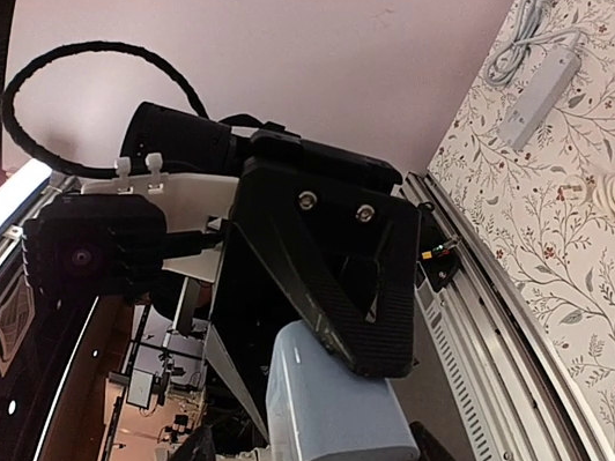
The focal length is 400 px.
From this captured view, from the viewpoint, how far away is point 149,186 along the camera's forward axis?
5.95 inches

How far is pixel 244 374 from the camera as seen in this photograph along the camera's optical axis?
0.134 metres

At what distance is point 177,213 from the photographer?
15.9cm

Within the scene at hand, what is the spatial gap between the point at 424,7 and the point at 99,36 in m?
0.638

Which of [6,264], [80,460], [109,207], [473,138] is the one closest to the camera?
[109,207]

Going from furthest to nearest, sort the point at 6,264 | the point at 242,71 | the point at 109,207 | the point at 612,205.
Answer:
the point at 242,71 > the point at 6,264 > the point at 612,205 > the point at 109,207

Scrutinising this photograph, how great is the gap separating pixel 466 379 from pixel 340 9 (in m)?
0.661

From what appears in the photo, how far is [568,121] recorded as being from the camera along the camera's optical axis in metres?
0.441

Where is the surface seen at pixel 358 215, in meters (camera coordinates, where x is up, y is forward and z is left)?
(0.005, 0.134, -0.018)

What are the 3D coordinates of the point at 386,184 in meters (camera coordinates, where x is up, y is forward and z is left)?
(0.019, 0.159, -0.032)

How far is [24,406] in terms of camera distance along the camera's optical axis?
3222mm

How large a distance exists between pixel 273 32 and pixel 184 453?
73.4 cm

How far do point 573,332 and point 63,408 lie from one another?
16.317 feet

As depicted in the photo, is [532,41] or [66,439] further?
[66,439]

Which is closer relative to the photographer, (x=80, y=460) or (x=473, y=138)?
(x=473, y=138)

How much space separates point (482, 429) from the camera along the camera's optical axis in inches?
17.05

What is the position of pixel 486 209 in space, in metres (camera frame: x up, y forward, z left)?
(0.034, 0.574, -0.279)

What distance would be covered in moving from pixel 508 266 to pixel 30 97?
975 mm

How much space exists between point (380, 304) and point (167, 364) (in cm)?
398.1

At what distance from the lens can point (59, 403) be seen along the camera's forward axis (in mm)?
3613

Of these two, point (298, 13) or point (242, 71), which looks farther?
point (242, 71)

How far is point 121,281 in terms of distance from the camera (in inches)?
5.47

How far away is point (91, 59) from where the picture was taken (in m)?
0.668
